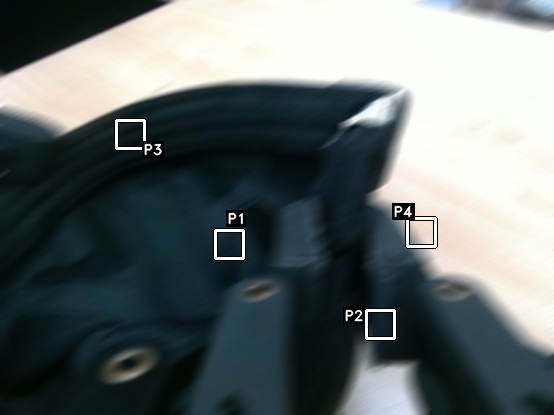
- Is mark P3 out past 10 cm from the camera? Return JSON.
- {"result": true}
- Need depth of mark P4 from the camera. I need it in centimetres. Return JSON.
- {"result_cm": 19.9}
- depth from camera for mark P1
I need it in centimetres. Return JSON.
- {"result_cm": 18.0}
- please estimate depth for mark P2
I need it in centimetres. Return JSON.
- {"result_cm": 7.9}
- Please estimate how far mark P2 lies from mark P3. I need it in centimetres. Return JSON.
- {"result_cm": 16.6}
